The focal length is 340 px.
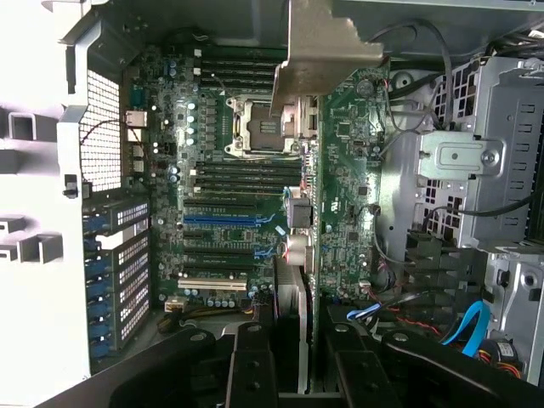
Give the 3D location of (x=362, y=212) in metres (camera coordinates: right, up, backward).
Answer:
(0.115, -0.005, -0.422)

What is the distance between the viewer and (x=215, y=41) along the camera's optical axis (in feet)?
1.26

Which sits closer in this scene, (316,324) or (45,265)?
(316,324)

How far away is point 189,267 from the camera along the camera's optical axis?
42.5 cm

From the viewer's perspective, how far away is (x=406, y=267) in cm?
37.9

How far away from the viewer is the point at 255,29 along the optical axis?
1.127ft

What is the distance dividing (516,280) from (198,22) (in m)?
0.41

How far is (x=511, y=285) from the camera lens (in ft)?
1.10

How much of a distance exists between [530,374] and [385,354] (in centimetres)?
32.1

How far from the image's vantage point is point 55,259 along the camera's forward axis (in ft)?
1.45

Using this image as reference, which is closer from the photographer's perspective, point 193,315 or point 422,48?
point 422,48

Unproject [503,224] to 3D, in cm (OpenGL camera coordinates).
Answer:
(24.2, -1.7, -34.5)

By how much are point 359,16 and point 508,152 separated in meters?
0.20

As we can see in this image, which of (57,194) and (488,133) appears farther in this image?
(57,194)

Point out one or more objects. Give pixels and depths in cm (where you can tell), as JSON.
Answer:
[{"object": "gpu", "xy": [308, 212]}, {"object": "motherboard", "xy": [229, 171], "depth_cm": 40.9}, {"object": "bracket", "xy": [328, 52], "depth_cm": 8.3}, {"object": "drive cage", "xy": [475, 161], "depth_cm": 33.5}]

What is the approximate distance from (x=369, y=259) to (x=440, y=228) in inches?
3.68

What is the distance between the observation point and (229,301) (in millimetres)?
431

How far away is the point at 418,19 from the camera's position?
11.42 inches
